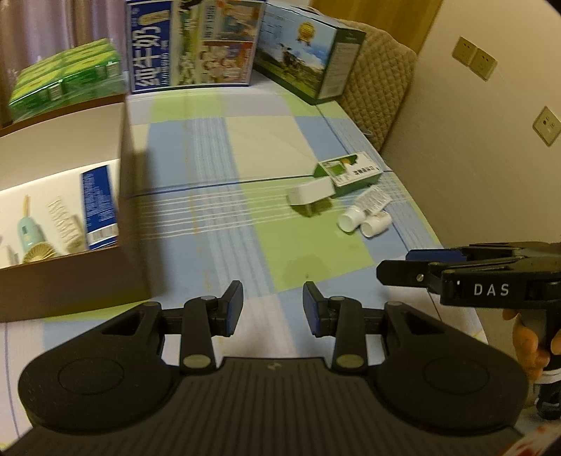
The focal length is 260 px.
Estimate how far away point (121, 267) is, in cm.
18.8
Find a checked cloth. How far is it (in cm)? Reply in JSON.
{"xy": [245, 147], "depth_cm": 43.2}
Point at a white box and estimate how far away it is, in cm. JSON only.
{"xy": [310, 191], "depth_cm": 34.2}
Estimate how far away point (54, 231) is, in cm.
26.6
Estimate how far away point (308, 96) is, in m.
0.554
